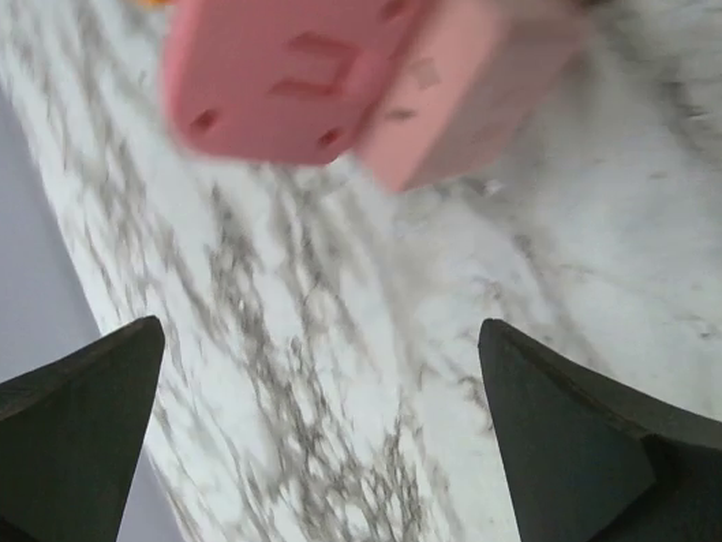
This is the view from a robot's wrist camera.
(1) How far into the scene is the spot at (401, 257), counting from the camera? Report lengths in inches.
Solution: Looks like 11.1 inches.
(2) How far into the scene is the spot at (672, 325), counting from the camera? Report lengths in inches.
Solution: Looks like 8.1 inches.
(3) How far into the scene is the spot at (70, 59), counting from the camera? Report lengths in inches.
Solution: Looks like 18.0 inches.
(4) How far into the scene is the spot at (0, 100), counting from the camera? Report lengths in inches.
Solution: Looks like 23.2 inches.
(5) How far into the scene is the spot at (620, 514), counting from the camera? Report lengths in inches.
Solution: Looks like 3.0 inches.
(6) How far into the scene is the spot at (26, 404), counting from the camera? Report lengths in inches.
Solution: Looks like 3.4 inches.
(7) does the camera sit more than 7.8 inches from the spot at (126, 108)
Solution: Yes.
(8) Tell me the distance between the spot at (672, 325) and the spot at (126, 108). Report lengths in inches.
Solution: About 15.9 inches, straight-line.
